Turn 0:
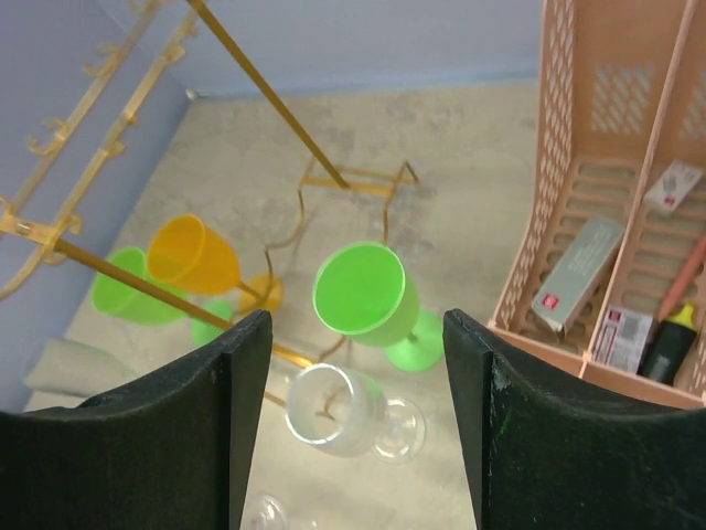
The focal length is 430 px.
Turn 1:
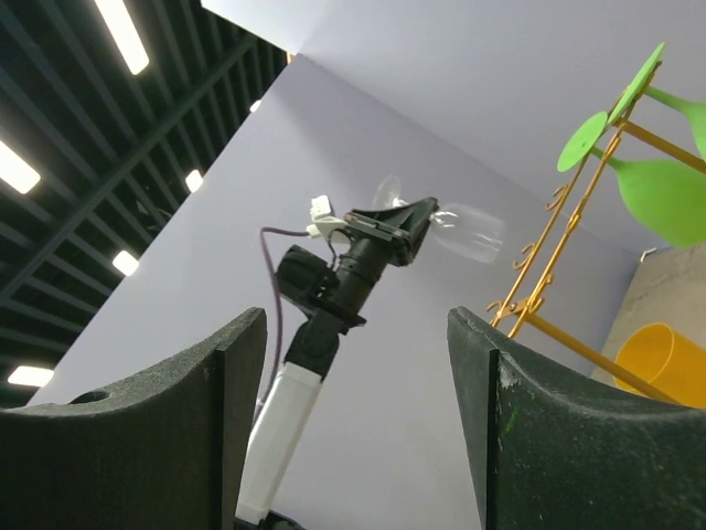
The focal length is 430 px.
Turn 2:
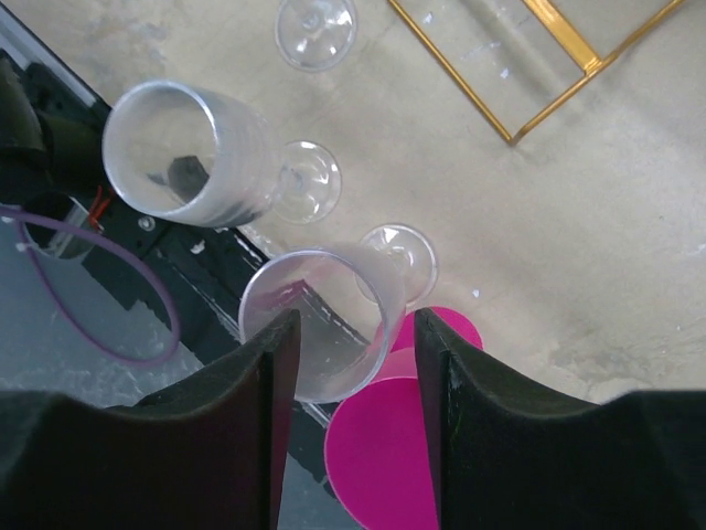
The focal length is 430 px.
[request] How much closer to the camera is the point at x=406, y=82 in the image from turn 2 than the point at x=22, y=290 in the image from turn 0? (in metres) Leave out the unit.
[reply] 0.400
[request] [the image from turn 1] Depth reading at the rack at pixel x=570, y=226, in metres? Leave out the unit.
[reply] 0.347
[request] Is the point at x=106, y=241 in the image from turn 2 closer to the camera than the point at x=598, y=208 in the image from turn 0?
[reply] Yes.
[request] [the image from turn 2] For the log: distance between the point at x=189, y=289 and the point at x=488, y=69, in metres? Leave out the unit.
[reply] 0.306
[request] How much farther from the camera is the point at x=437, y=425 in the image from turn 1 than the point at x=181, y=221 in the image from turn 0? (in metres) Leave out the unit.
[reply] 0.338
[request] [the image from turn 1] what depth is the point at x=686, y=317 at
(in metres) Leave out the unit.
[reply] 0.690
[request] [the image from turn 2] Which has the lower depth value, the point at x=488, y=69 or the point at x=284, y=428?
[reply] point at x=284, y=428
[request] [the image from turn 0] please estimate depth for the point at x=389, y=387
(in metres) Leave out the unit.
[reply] 0.492
